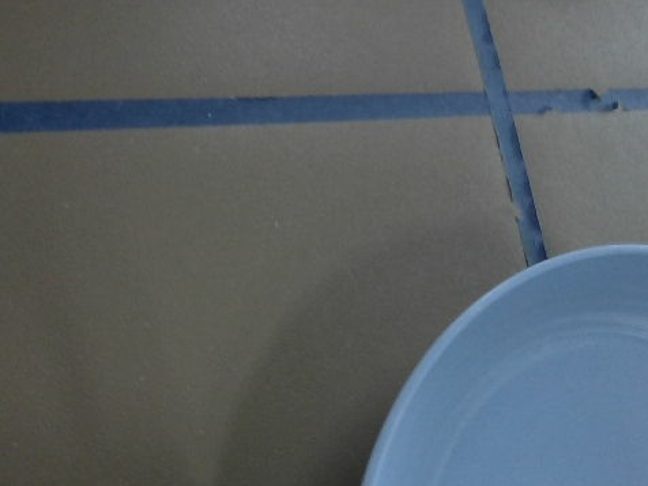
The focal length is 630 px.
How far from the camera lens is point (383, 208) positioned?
22.0cm

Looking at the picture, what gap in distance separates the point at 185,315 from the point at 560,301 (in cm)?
11.6

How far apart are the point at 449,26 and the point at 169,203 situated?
0.434ft

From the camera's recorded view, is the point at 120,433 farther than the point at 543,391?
No

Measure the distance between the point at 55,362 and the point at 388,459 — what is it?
0.096m

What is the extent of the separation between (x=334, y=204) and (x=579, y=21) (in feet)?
0.481

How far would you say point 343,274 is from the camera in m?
0.209

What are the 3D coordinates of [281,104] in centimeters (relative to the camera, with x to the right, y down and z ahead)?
(-1.5, -4.7, 21.6)

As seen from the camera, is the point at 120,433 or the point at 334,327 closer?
the point at 120,433

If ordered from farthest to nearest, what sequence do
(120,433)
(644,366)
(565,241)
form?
(565,241) > (644,366) > (120,433)

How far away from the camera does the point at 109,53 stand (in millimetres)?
199

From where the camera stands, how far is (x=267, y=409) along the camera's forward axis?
0.189m

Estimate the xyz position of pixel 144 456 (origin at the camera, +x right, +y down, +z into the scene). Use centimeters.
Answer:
(-5.0, 6.0, 17.3)

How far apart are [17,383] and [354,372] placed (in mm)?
99

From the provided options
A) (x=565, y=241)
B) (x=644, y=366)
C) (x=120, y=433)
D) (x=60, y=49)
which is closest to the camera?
(x=120, y=433)

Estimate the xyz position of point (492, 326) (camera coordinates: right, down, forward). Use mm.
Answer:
(51, 25, 191)

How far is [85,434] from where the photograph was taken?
169 millimetres

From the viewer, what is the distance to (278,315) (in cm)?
19.7

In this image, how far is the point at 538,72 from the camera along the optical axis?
261 millimetres

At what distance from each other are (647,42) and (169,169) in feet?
0.726

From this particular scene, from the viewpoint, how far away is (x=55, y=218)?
0.594 ft

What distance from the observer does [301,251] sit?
20.5 centimetres

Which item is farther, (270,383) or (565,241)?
(565,241)
